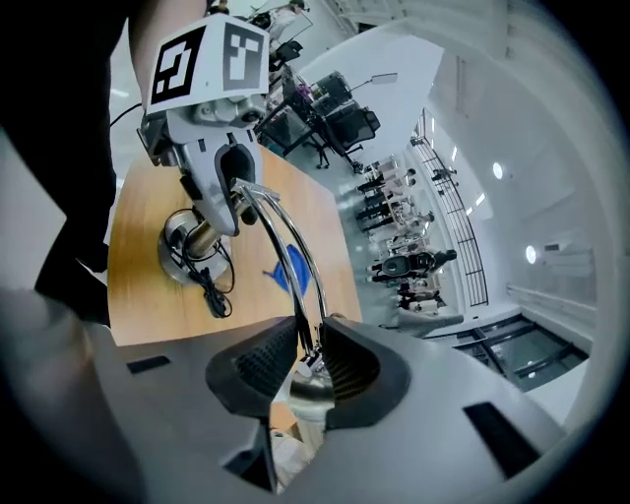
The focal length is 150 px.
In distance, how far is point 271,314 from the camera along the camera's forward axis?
0.383 meters

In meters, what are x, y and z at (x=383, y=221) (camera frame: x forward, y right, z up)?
(2.954, 1.490, 0.543)

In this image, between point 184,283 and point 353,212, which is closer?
point 184,283

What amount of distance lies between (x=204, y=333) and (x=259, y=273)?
20.1cm

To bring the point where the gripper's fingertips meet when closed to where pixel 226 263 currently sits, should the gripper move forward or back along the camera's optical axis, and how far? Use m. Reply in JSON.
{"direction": "forward", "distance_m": 0.198}

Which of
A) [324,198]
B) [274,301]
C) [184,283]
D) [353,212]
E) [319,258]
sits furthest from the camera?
[353,212]

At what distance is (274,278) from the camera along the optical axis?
0.427 meters

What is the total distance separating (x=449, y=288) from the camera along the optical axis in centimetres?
399.9

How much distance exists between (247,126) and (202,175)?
0.075 meters

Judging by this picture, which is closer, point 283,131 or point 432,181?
point 283,131

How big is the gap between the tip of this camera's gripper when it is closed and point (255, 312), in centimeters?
30.0

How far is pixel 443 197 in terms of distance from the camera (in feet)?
12.732

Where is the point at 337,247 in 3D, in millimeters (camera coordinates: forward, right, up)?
(830, 136, 0)

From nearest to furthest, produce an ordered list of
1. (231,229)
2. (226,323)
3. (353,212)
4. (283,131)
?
(231,229)
(226,323)
(283,131)
(353,212)

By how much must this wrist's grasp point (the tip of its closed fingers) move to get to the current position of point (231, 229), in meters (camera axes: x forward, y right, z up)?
(0.037, -0.078, 0.072)

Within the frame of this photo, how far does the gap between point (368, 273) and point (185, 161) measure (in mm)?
2951

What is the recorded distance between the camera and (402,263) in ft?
7.185

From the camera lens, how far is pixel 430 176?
12.824 feet

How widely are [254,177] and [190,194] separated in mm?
80

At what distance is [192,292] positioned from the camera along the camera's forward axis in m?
0.240

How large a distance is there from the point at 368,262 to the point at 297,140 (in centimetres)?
249.7

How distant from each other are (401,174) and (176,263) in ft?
14.146

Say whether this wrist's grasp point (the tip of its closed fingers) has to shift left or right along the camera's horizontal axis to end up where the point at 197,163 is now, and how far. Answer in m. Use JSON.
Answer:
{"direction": "left", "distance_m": 0.087}

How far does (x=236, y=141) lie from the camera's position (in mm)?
126

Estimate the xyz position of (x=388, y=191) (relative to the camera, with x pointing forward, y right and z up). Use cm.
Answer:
(337.2, 189.0, 141.1)

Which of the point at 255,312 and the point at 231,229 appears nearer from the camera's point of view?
the point at 231,229

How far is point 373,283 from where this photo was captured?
287.7 cm
